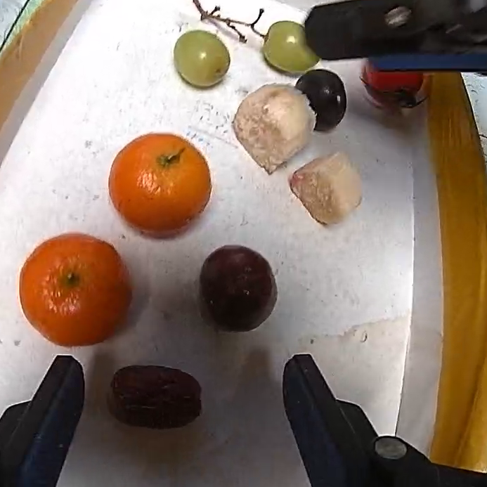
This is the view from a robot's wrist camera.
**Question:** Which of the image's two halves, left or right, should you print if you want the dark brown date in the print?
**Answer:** left

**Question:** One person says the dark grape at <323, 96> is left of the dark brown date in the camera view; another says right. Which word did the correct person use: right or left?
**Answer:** right

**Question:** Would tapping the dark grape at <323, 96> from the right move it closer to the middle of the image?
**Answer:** yes

